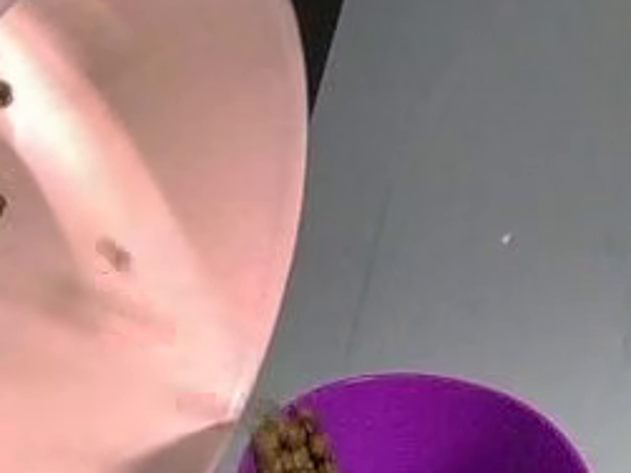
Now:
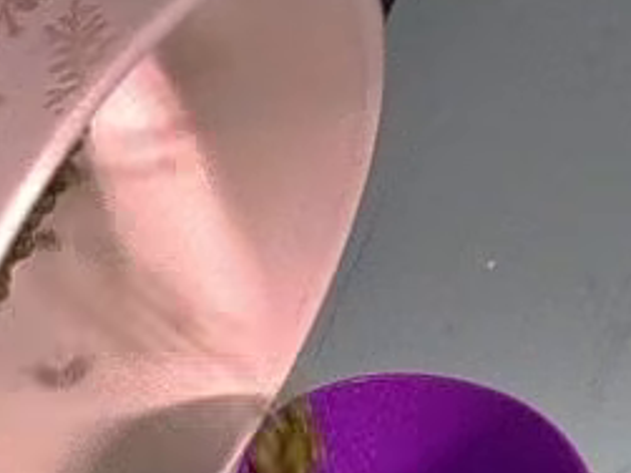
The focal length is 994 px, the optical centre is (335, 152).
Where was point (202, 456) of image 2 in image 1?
[186, 450]
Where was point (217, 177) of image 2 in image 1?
[159, 171]
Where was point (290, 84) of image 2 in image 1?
[207, 62]
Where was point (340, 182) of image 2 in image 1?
[279, 154]
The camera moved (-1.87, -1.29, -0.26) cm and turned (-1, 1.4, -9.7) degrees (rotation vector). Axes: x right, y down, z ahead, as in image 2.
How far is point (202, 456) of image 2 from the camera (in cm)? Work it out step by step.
In image 1: (186, 450)
Lens distortion: small
Without the rotation = (186, 450) rotated by (1, -1.4, 9.7) degrees = (115, 401)
Shift in x = 115 - 202 = -87 px
Pixels from centre = 115 - 335 = -220 px
Depth = (focal length · move right - pixels from centre · move ahead) / shift = (994 · (-1.87) - (-220) · (-0.26)) / (-87) = (-1858.78 - 57.2) / (-87) = -1915.98 / (-87) = 22.0 cm
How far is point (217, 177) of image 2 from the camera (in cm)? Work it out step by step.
In image 1: (159, 171)
Lens distortion: small
Without the rotation = (159, 171) rotated by (1, -1.4, 9.7) degrees = (135, 122)
Shift in x = 135 - 217 = -82 px
Pixels from centre = 135 - 335 = -200 px
Depth = (focal length · move right - pixels from centre · move ahead) / shift = (994 · (-1.87) - (-200) · (-0.26)) / (-82) = (-1858.78 - 52) / (-82) = -1910.78 / (-82) = 23.3 cm
